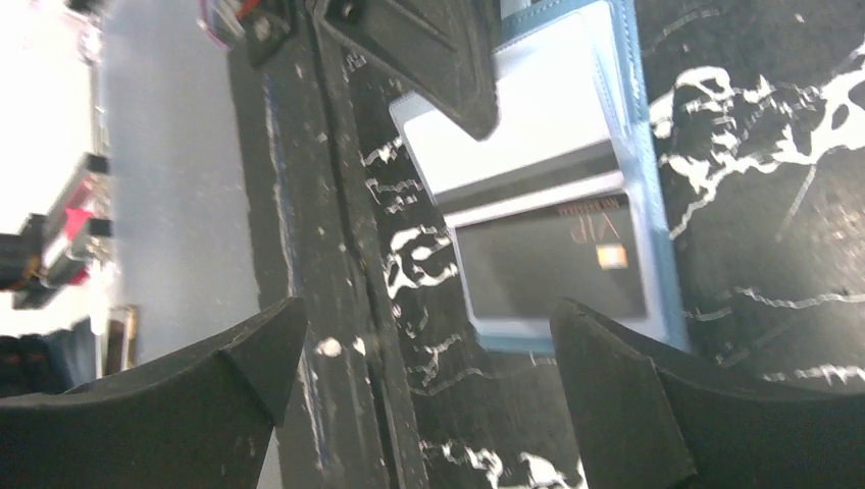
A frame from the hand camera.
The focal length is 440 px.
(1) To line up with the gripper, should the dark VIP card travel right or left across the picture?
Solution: left
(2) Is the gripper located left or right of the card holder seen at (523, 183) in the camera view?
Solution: left
